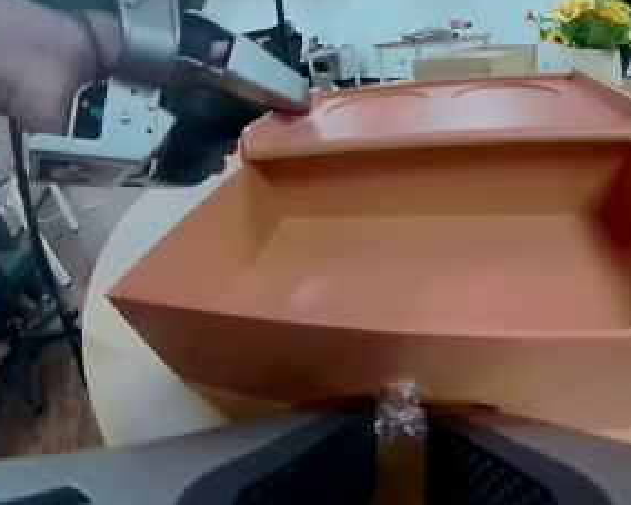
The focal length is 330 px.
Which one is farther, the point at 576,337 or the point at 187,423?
the point at 187,423

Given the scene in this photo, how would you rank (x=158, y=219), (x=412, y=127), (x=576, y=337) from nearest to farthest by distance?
(x=576, y=337), (x=412, y=127), (x=158, y=219)

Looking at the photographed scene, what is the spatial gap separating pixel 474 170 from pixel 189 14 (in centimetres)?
19.9

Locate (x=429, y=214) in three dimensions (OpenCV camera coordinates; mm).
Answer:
(77, -26, 217)

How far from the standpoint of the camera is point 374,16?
4.64 m

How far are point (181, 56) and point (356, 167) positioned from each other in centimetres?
12.8

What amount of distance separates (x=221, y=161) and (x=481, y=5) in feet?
15.14

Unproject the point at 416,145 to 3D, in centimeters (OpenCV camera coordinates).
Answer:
(5.4, -6.0, 17.3)

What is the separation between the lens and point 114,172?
0.588 ft

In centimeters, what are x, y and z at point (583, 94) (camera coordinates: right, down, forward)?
(19.1, -11.9, 17.9)

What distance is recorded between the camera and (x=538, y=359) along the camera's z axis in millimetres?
88

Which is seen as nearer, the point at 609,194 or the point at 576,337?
the point at 576,337

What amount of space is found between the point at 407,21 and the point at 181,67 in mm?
5357

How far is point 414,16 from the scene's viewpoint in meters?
4.05

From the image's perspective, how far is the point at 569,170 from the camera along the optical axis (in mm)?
158

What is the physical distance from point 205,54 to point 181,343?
16.5cm

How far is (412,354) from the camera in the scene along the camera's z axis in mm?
104

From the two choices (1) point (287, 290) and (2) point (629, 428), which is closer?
(2) point (629, 428)

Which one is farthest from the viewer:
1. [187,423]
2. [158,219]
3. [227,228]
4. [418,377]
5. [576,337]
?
[158,219]

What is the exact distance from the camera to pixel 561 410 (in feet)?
0.32

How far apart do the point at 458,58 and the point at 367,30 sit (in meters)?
5.71

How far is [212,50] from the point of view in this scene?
19.3 cm

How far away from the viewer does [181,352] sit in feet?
0.52
